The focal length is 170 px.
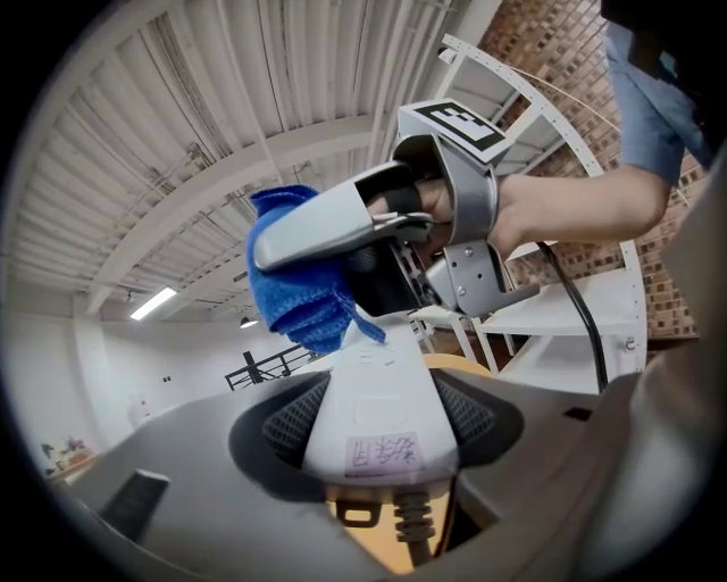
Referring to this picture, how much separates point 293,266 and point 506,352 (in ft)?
6.737

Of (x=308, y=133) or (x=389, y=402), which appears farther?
(x=308, y=133)

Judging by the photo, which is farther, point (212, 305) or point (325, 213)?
point (212, 305)

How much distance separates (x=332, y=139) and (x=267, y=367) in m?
4.603

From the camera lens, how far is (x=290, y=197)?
0.115 metres

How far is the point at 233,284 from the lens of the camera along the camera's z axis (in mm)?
3152

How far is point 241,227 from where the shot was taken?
208.1 centimetres

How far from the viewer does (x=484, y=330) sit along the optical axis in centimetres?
103.8

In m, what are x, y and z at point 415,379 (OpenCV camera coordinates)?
(0.018, 0.038, 0.065)

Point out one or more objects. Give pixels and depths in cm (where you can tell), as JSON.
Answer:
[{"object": "grey cord", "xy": [416, 525]}, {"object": "cloth", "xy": [298, 279], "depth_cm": 10.1}, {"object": "white power strip", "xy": [381, 392], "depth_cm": 5.9}]

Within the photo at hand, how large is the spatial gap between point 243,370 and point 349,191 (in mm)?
3686

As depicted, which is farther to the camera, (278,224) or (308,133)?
(308,133)

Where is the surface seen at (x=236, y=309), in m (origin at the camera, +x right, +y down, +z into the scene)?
(-3.456, 0.585, 3.686)

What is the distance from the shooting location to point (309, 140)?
1226 millimetres

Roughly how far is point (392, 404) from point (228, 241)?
3157 millimetres

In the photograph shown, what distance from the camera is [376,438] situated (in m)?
0.041

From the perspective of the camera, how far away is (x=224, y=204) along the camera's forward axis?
156.4 centimetres

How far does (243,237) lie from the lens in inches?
89.36
